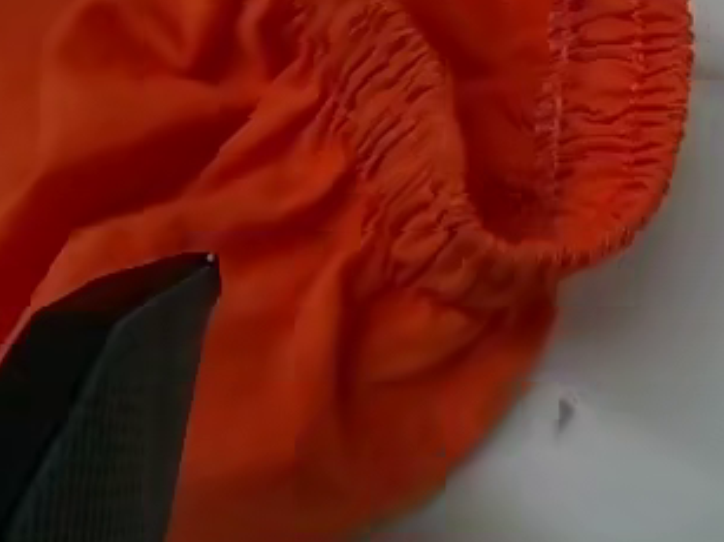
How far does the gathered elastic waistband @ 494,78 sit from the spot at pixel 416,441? The spot at pixel 416,441 and the gathered elastic waistband @ 494,78 sit about 5.2 centimeters from each other.
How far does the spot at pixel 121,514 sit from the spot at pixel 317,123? The spot at pixel 317,123 and the spot at pixel 121,514 sit about 6.9 centimeters from each other.
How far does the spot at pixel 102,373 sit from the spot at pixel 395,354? The spot at pixel 395,354 and the spot at pixel 102,373 sit about 5.8 centimeters from each other.
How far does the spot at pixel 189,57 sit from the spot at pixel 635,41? The spot at pixel 635,41 and the spot at pixel 189,57 sit about 6.7 centimeters from each other.
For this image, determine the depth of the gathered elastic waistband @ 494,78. Relative to the camera, the gathered elastic waistband @ 494,78 sits at a depth of 13.1 centimeters.
